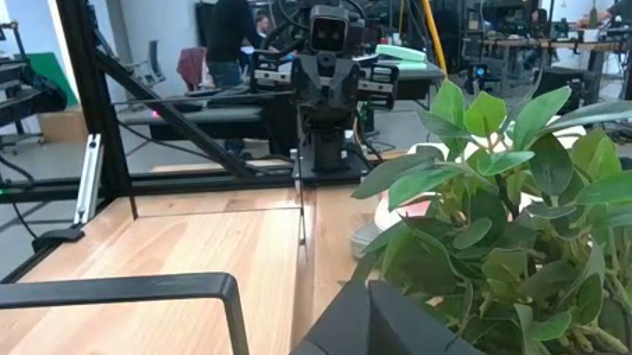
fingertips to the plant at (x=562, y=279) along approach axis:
8.1 cm
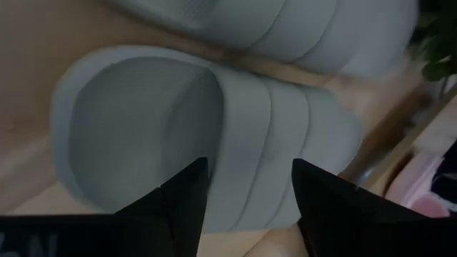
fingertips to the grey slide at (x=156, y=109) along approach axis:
1.4 cm
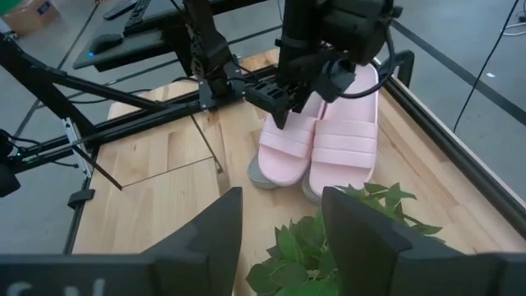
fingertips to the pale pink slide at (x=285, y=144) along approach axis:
33.3 cm
